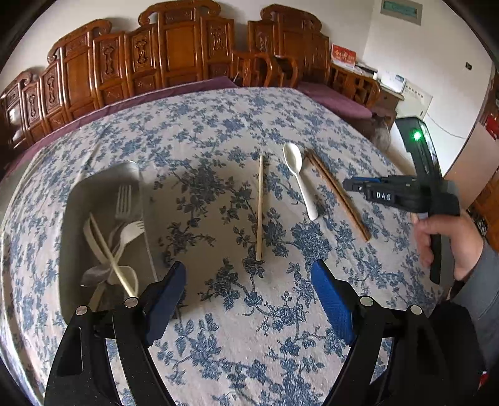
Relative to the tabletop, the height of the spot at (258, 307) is 0.0 cm.
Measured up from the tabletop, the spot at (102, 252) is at 2.2 cm.
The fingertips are 7.7 cm off the tabletop.
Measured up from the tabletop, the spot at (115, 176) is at 3.9 cm.
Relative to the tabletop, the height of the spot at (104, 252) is 2.1 cm.
